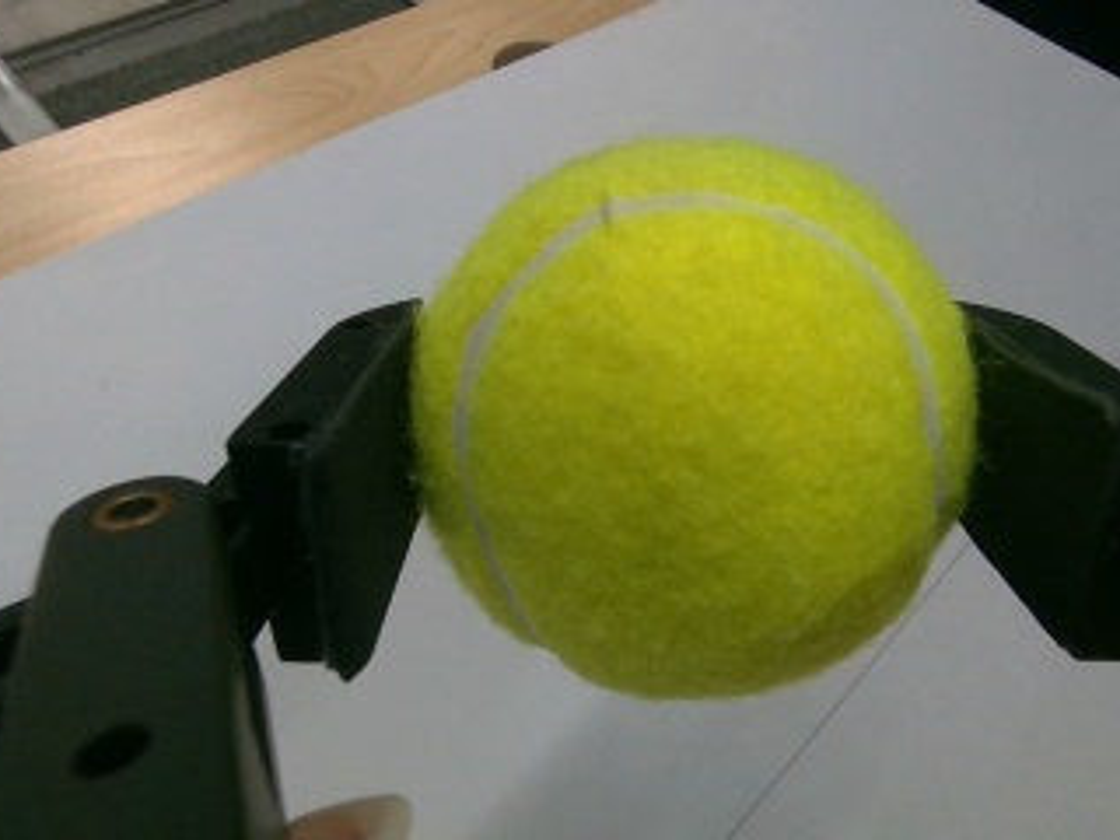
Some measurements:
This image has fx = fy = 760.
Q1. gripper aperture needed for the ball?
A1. roughly 0.068 m

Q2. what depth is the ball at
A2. roughly 0.077 m

